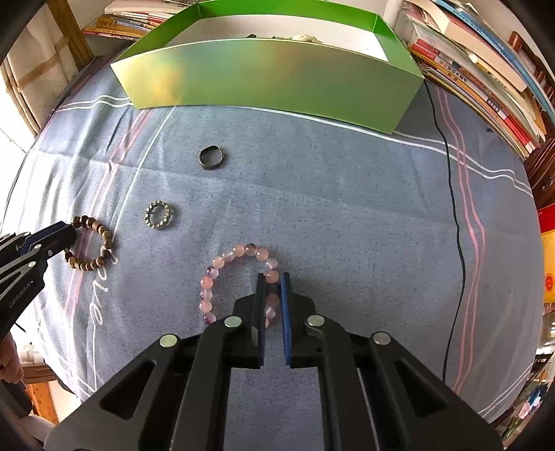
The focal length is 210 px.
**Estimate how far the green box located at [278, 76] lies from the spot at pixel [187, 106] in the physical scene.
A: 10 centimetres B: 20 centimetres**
A

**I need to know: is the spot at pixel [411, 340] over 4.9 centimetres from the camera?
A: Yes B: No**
A

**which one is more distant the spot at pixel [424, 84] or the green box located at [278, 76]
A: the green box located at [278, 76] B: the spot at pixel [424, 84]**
B

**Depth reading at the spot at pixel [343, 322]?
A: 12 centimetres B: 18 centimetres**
A

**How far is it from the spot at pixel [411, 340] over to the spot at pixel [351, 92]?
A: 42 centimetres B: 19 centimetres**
B

